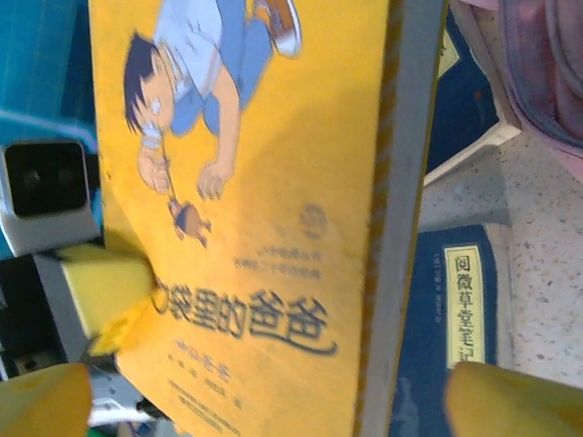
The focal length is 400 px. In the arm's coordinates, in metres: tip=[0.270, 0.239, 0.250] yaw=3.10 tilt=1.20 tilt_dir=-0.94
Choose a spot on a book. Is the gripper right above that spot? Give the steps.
Book: pixel (458, 312)
Going straight down, the gripper lands at: (325, 382)
Gap right in the picture ≈ -0.091 m (measured parallel to the ground, though from here the point appears right of the landing spot)
Gap up in the picture ≈ 0.047 m
Picture right, in the arm's axes = (cos(yaw), sin(yaw)) = (cos(3.10), sin(3.10)) = (-0.999, 0.042)
Picture up, in the arm's axes = (-sin(yaw), cos(yaw)) = (-0.042, -0.999)
Move = gap right × picture right + gap up × picture up = -0.091 × (-0.999, 0.042) + 0.047 × (-0.042, -0.999) = (0.089, -0.051) m
Goal = tip + move = (0.270, 0.239) + (0.089, -0.051) = (0.359, 0.188) m
Distance to move = √(0.089² + (-0.051)²) = 0.103 m
Lined up (within 0.02 m)? 0.103 ≥ 0.02, so no
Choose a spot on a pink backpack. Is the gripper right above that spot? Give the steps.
Pink backpack: pixel (541, 22)
Going straight down, the gripper lands at: (325, 382)
Gap right in the picture ≈ 0.020 m
Gap up in the picture ≈ 0.208 m
Picture right, in the arm's axes = (cos(yaw), sin(yaw)) = (cos(3.10), sin(3.10)) = (-0.999, 0.042)
Picture up, in the arm's axes = (-sin(yaw), cos(yaw)) = (-0.042, -0.999)
Move = gap right × picture right + gap up × picture up = 0.020 × (-0.999, 0.042) + 0.208 × (-0.042, -0.999) = (-0.029, -0.207) m
Goal = tip + move = (0.270, 0.239) + (-0.029, -0.207) = (0.241, 0.032) m
Distance to move = √((-0.029)² + (-0.207)²) = 0.209 m
Lined up (within 0.02 m)? 0.209 ≥ 0.02, so no
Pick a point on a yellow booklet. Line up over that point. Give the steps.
Yellow booklet: pixel (248, 106)
Going straight down, the gripper lands at: (325, 382)
Gap right in the picture ≈ 0.007 m (measured parallel to the ground, though from here the point appears left of the landing spot)
Gap up in the picture ≈ 0.070 m
Picture right, in the arm's axes = (cos(yaw), sin(yaw)) = (cos(3.10), sin(3.10)) = (-0.999, 0.042)
Picture up, in the arm's axes = (-sin(yaw), cos(yaw)) = (-0.042, -0.999)
Move = gap right × picture right + gap up × picture up = 0.007 × (-0.999, 0.042) + 0.070 × (-0.042, -0.999) = (-0.010, -0.070) m
Goal = tip + move = (0.270, 0.239) + (-0.010, -0.070) = (0.260, 0.169) m
Distance to move = √((-0.010)² + (-0.070)²) = 0.071 m
Lined up before moving (within 0.02 m)? 0.071 ≥ 0.02, so no
